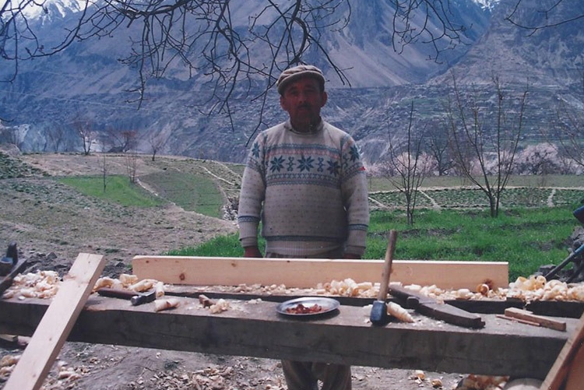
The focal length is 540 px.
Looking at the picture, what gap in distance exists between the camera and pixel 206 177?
3269 cm

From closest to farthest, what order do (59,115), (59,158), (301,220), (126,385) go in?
(301,220), (126,385), (59,158), (59,115)

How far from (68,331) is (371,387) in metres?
2.65

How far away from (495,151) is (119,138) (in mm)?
44586

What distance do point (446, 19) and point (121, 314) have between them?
3.64 meters

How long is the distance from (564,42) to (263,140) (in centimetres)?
7921

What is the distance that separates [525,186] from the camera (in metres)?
25.1

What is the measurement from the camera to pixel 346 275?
2.66 metres

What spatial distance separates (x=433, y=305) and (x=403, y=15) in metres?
3.80

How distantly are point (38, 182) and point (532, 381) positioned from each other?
23716mm

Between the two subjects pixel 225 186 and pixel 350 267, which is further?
pixel 225 186

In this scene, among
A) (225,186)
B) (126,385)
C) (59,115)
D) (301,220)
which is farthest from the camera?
(59,115)

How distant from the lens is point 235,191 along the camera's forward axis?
1085 inches

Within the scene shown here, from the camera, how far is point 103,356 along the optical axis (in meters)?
4.80

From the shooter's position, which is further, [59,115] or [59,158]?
[59,115]

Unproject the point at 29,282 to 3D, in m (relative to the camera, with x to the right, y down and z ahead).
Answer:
(-1.27, 0.43, 2.62)

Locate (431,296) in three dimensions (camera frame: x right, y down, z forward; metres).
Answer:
(0.60, 0.43, 2.30)

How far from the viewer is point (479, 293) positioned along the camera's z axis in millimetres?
2419

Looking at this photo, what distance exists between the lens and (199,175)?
33.2 metres

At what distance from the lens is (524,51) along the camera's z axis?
71082 millimetres

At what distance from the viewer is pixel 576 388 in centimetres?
155

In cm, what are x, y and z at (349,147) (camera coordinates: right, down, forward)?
(35, -29, 328)

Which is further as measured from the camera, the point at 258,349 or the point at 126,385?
the point at 126,385
